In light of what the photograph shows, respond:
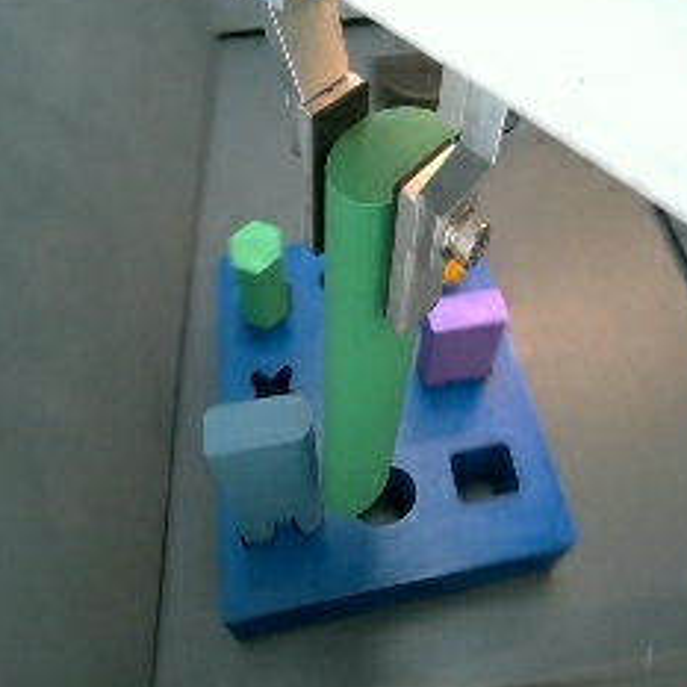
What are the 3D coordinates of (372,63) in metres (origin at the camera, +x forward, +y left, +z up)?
(0.566, -0.036, 0.255)

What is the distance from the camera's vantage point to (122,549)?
31.8 centimetres

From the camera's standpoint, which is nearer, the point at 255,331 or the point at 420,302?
the point at 420,302

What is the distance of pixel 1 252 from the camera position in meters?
0.324

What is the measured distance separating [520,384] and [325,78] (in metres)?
0.260

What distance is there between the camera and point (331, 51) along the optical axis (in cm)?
13.9

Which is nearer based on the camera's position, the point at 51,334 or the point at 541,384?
the point at 51,334

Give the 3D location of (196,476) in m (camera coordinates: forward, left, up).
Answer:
(0.371, 0.120, -0.081)

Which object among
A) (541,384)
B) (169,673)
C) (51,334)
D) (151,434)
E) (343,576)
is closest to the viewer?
(343,576)

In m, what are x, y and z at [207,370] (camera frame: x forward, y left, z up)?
(0.415, 0.122, -0.018)

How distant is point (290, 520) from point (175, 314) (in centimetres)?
20.5

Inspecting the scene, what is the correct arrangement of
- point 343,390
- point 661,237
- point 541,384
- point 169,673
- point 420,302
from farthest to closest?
point 661,237 > point 541,384 > point 169,673 > point 343,390 > point 420,302

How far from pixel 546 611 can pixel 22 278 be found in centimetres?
41.5

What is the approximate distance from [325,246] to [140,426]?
0.275 m

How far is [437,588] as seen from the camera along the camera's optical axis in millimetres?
308

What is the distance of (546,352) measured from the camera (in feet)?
1.367

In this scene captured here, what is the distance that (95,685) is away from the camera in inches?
10.92

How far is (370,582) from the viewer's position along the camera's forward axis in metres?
0.286

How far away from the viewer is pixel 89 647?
0.282 metres

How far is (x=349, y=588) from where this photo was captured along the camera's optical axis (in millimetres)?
284

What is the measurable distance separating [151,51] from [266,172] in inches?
6.64

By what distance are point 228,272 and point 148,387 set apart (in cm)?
9.8

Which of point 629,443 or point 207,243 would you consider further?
point 207,243
